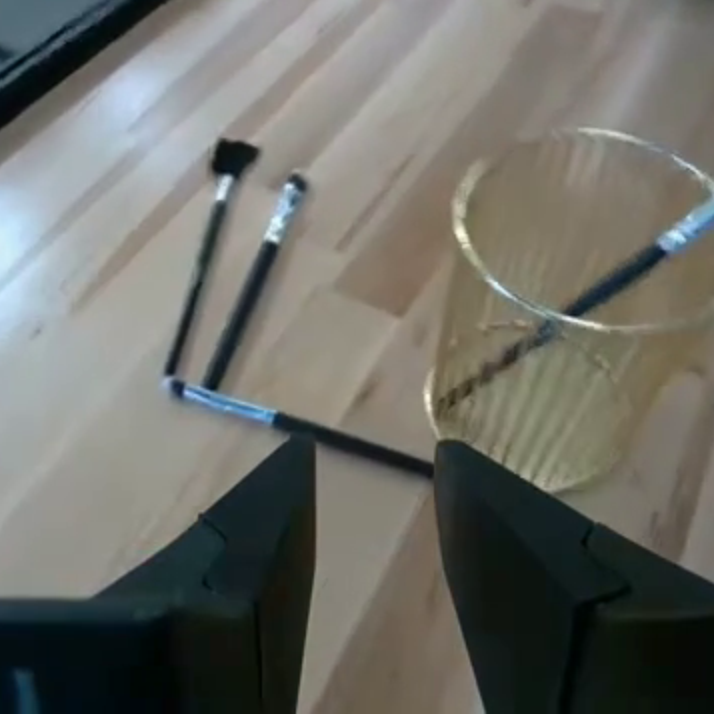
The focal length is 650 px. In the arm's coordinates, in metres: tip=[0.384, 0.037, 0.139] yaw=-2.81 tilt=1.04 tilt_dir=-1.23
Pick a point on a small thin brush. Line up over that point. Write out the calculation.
Small thin brush: at (187, 393)
Going straight down, the gripper lands at: (362, 669)
Error right in the image ~ -0.068 m
Error up in the image ~ 0.103 m
Image right, in the arm's axes = (cos(yaw), sin(yaw)) = (cos(-2.81), sin(-2.81)) = (-0.946, -0.326)
Image up, in the arm's axes = (-sin(yaw), cos(yaw)) = (0.326, -0.946)
Move = error right * image right + error up * image up = -0.068 * (-0.946, -0.326) + 0.103 * (0.326, -0.946) = (0.098, -0.075) m
Goal = tip + move = (0.384, 0.037) + (0.098, -0.075) = (0.482, -0.038) m
Distance to move = sqrt(0.098**2 + (-0.075)**2) = 0.123 m
Lined up before moving (within 0.02 m)? 0.123 >= 0.02, so no
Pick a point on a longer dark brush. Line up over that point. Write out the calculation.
Longer dark brush: at (639, 263)
Going straight down, the gripper lands at: (362, 669)
Error right in the image ~ 0.077 m
Error up in the image ~ 0.083 m
Image right, in the arm's axes = (cos(yaw), sin(yaw)) = (cos(-2.81), sin(-2.81)) = (-0.946, -0.326)
Image up, in the arm's axes = (-sin(yaw), cos(yaw)) = (0.326, -0.946)
Move = error right * image right + error up * image up = 0.077 * (-0.946, -0.326) + 0.083 * (0.326, -0.946) = (-0.046, -0.104) m
Goal = tip + move = (0.384, 0.037) + (-0.046, -0.104) = (0.338, -0.067) m
Distance to move = sqrt((-0.046)**2 + (-0.104)**2) = 0.114 m
Lined up before moving (within 0.02 m)? 0.114 >= 0.02, so no
